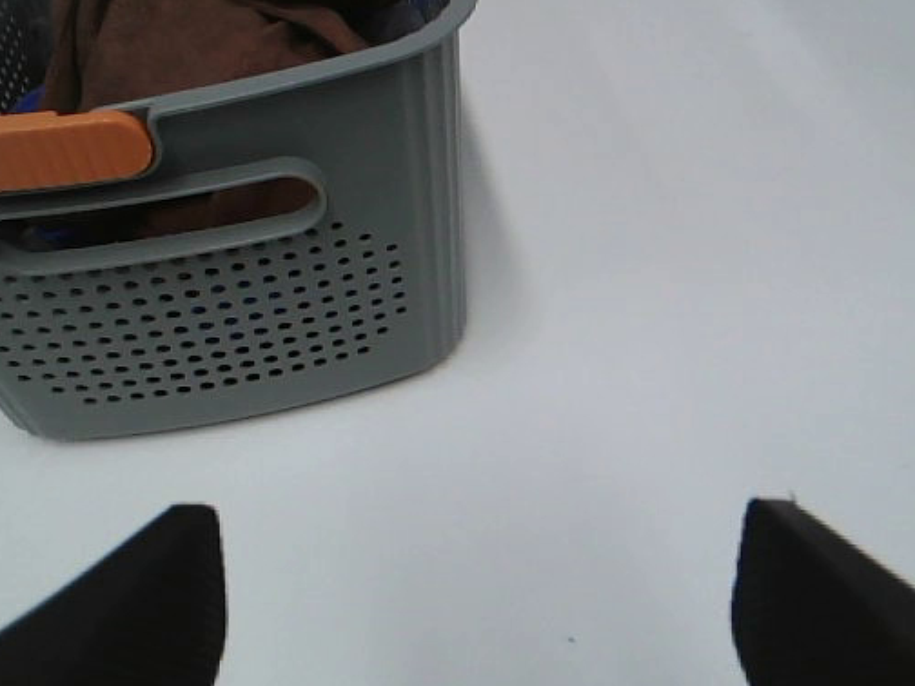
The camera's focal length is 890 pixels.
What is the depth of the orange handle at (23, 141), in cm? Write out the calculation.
Physical size ≈ 2.4 cm
Edge pixels: (21, 115), (27, 189)
Size in pixels = √((27 - 21)² + (189 - 115)²) = 74 px
Depth = focal length × physical size / size in pixels = 890 × 2.4 / 74 = 28.9 cm
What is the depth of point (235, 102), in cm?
28.4
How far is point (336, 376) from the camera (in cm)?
42.4
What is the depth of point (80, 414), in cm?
40.9
